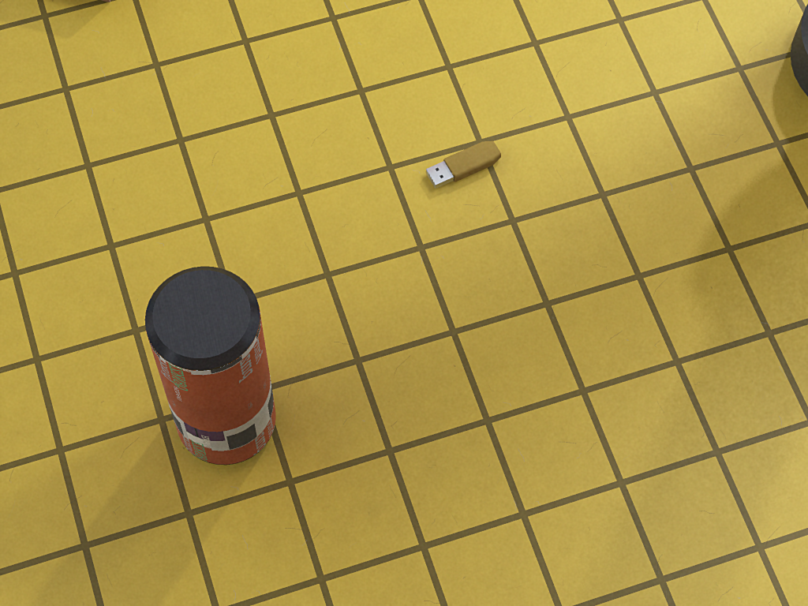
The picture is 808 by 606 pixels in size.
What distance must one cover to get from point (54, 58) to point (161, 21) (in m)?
0.068

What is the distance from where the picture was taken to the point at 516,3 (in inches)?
38.43

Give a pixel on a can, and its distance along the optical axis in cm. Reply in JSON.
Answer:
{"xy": [212, 363], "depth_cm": 72.6}

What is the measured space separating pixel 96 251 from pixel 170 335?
0.187m

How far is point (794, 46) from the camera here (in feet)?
3.113

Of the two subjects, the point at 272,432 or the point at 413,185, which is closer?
the point at 272,432

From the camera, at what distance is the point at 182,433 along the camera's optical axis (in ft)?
2.694

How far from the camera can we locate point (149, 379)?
86.5 centimetres

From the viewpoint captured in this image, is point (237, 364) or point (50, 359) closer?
point (237, 364)

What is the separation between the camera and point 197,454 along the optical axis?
2.743 feet

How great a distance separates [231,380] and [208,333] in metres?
0.029

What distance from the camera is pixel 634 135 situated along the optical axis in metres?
0.936

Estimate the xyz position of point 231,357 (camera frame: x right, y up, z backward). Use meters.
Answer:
(-0.079, -0.025, -0.728)

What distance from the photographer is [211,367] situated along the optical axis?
726 mm

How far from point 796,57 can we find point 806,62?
0.59 inches

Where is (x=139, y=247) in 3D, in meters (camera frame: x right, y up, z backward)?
(-0.149, 0.031, -0.900)

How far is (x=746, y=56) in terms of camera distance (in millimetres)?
962

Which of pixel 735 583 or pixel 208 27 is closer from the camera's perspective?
pixel 735 583
